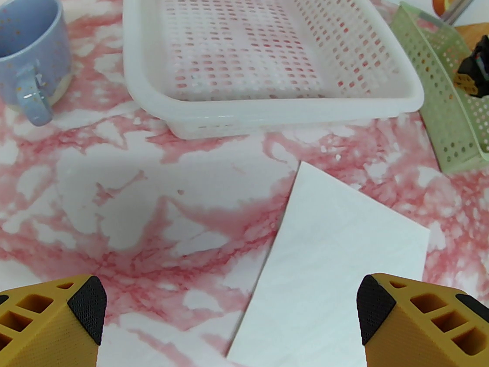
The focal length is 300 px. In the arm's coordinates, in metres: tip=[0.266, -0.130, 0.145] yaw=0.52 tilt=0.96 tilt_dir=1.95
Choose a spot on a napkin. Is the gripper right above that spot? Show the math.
Napkin: at (336, 235)
Going straight down, the gripper lands at: (180, 287)
Offset right in the picture ~ 0.146 m
Offset up in the picture ~ 0.044 m
Picture right, in the arm's axes = (cos(yaw), sin(yaw)) = (cos(0.52), sin(0.52)) = (0.868, 0.497)
Picture up, in the arm's axes = (-sin(yaw), cos(yaw)) = (-0.497, 0.868)
Move = offset right * picture right + offset up * picture up = 0.146 * (0.868, 0.497) + 0.044 * (-0.497, 0.868) = (0.105, 0.111) m
New position = tip + move = (0.266, -0.130) + (0.105, 0.111) = (0.371, -0.019) m
Length of the move = sqrt(0.105**2 + 0.111**2) = 0.153 m
Lined up (within 0.02 m)? 0.153 >= 0.02, so no
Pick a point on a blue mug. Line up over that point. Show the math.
Blue mug: at (23, 82)
Going straight down, the gripper lands at: (180, 287)
Offset right in the picture ~ -0.134 m
Offset up in the picture ~ 0.125 m
Picture right, in the arm's axes = (cos(yaw), sin(yaw)) = (cos(0.52), sin(0.52)) = (0.868, 0.497)
Picture up, in the arm's axes = (-sin(yaw), cos(yaw)) = (-0.497, 0.868)
Move = offset right * picture right + offset up * picture up = -0.134 * (0.868, 0.497) + 0.125 * (-0.497, 0.868) = (-0.178, 0.042) m
New position = tip + move = (0.266, -0.130) + (-0.178, 0.042) = (0.088, -0.088) m
Length of the move = sqrt((-0.178)**2 + 0.042**2) = 0.183 m
Already lined up (within 0.02 m)? 0.183 >= 0.02, so no
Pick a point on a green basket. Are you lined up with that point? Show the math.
Green basket: at (470, 136)
Going straight down, the gripper lands at: (180, 287)
Offset right in the picture ~ 0.351 m
Offset up in the picture ~ 0.140 m
Picture right, in the arm's axes = (cos(yaw), sin(yaw)) = (cos(0.52), sin(0.52)) = (0.868, 0.497)
Picture up, in the arm's axes = (-sin(yaw), cos(yaw)) = (-0.497, 0.868)
Move = offset right * picture right + offset up * picture up = 0.351 * (0.868, 0.497) + 0.140 * (-0.497, 0.868) = (0.235, 0.296) m
New position = tip + move = (0.266, -0.130) + (0.235, 0.296) = (0.501, 0.166) m
Length of the move = sqrt(0.235**2 + 0.296**2) = 0.378 m
Lined up (within 0.02 m)? 0.378 >= 0.02, so no
